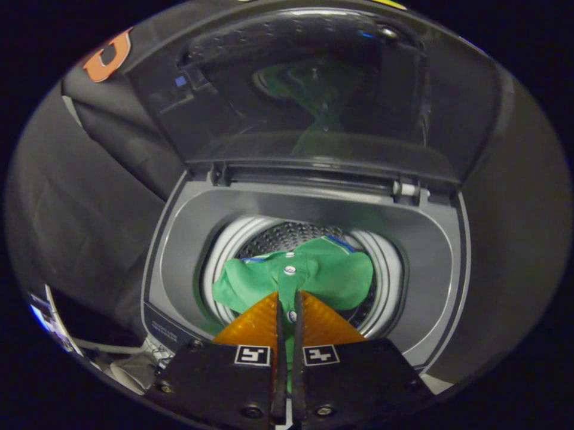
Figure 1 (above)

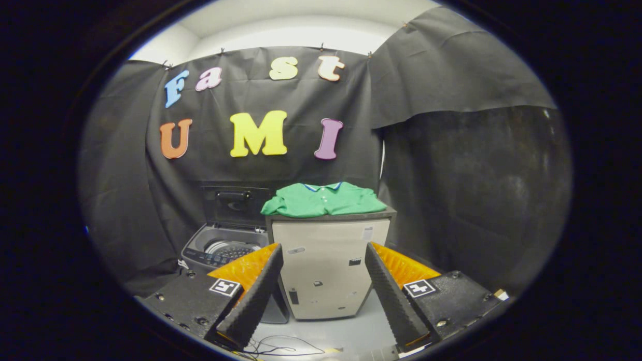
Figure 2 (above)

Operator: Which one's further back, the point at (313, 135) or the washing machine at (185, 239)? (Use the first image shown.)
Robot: The washing machine at (185, 239)
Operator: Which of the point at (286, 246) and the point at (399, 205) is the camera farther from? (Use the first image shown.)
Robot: The point at (286, 246)
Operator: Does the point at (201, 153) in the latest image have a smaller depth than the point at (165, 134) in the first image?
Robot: No
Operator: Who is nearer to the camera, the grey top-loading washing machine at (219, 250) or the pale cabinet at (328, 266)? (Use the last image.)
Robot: The pale cabinet
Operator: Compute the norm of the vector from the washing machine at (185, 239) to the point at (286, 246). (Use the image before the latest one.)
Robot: 5.8 inches
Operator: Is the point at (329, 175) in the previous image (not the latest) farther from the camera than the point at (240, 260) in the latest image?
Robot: Yes
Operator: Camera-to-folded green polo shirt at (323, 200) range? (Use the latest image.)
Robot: 20.9 inches
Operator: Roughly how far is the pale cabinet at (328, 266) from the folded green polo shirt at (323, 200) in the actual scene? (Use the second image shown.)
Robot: 9.9 inches
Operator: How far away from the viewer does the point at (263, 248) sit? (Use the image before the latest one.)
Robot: 11.4 inches
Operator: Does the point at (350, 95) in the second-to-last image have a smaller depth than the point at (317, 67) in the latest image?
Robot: Yes
